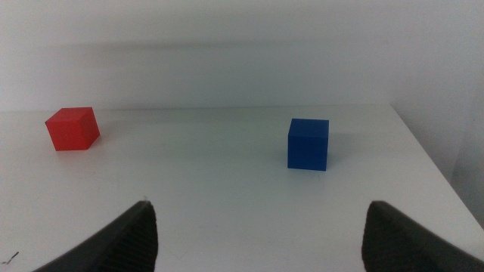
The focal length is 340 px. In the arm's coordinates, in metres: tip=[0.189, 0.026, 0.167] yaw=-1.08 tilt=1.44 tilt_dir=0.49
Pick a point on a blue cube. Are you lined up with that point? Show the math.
Blue cube: pixel (308, 131)
Spot straight below the gripper: below the picture
Offset right in the picture ~ 0.074 m
Offset up in the picture ~ 0.303 m
Picture right, in the arm's axes = (cos(yaw), sin(yaw)) = (cos(-1.08), sin(-1.08)) = (0.471, -0.882)
Picture up, in the arm's axes = (-sin(yaw), cos(yaw)) = (0.882, 0.471)
Move = offset right * picture right + offset up * picture up = 0.074 * (0.471, -0.882) + 0.303 * (0.882, 0.471) = (0.302, 0.077) m
Target = tip + move = (0.189, 0.026) + (0.302, 0.077) = (0.491, 0.103) m
Length of the move = sqrt(0.302**2 + 0.077**2) = 0.312 m
Lined up (within 0.02 m)? 0.312 >= 0.02, so no
